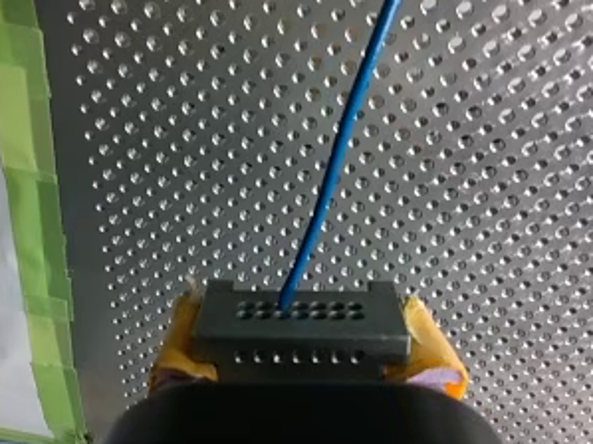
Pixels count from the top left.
Input: Would you say the dark connector at (300, 322) or the point at (68, 272) is farther from the camera?
Output: The point at (68, 272)
Input: What's the spatial distance between the point at (68, 272) and the point at (244, 326)?
Output: 417 mm
Input: Say which is more distant from the camera: the point at (201, 389) or the point at (586, 264).
Output: The point at (586, 264)
Input: Camera distance of the point at (244, 326)?
Output: 115 mm
Input: Distance of the point at (157, 262) from the lens?
Output: 473 mm
Input: Looking at this photo, what's the depth of the point at (8, 36)?
Output: 379 mm
Input: Depth estimate for the point at (334, 102), please.
Output: 378 mm
